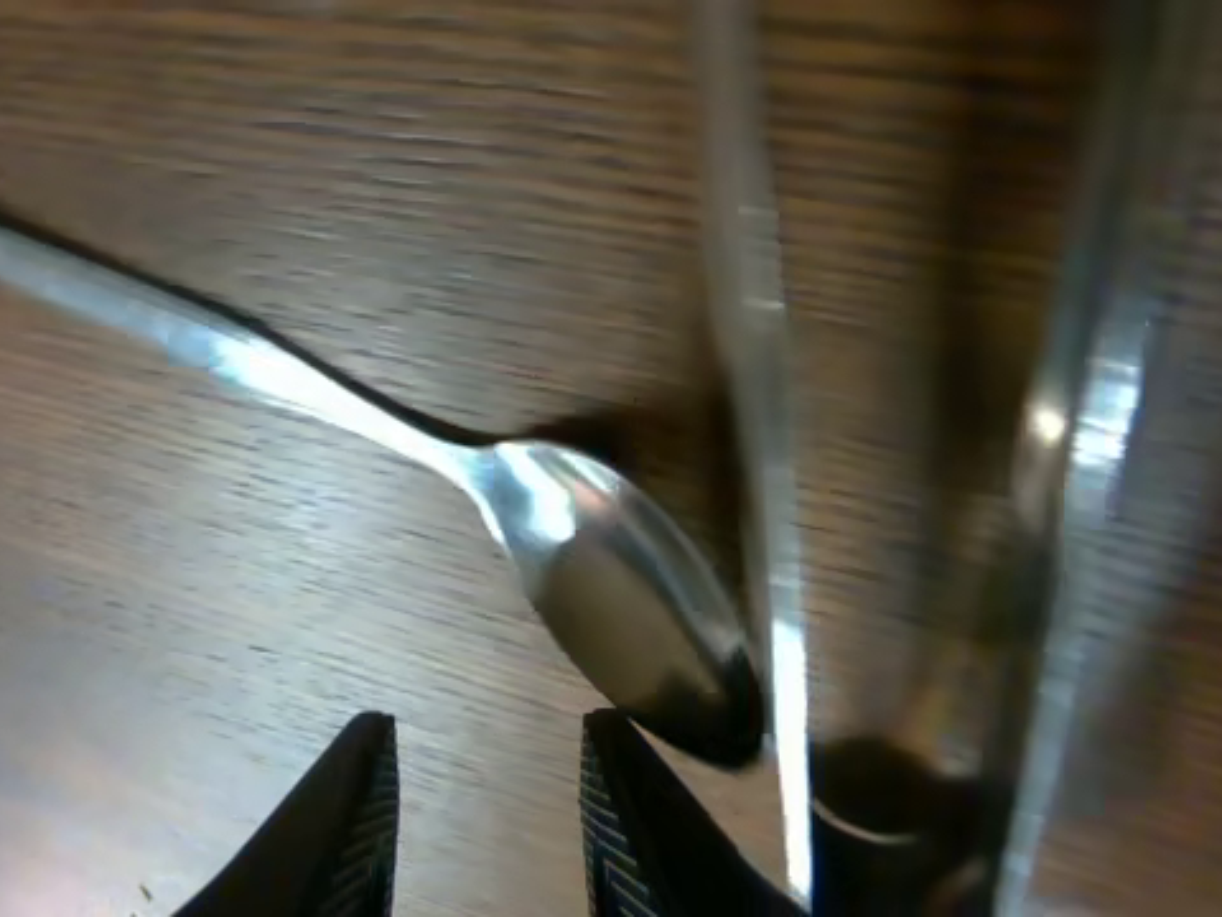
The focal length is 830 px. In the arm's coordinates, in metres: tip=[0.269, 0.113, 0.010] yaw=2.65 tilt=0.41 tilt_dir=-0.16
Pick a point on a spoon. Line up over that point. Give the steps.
Spoon: pixel (622, 584)
Where the gripper would land: (545, 638)
Error right in the picture: about 0.009 m
Error up in the picture: about 0.013 m
Picture right, in the arm's axes = (cos(yaw), sin(yaw)) = (cos(2.65), sin(2.65)) = (-0.882, 0.472)
Picture up, in the arm's axes = (-sin(yaw), cos(yaw)) = (-0.472, -0.882)
Move = error right * picture right + error up * picture up = 0.009 * (-0.882, 0.472) + 0.013 * (-0.472, -0.882) = (-0.014, -0.007) m
Target = tip + move = (0.269, 0.113) + (-0.014, -0.007) = (0.255, 0.106) m
Length of the move = sqrt((-0.014)^2 + (-0.007)^2) = 0.016 m
Lined up before the move (within 0.02 m)? 0.016 < 0.02, so yes
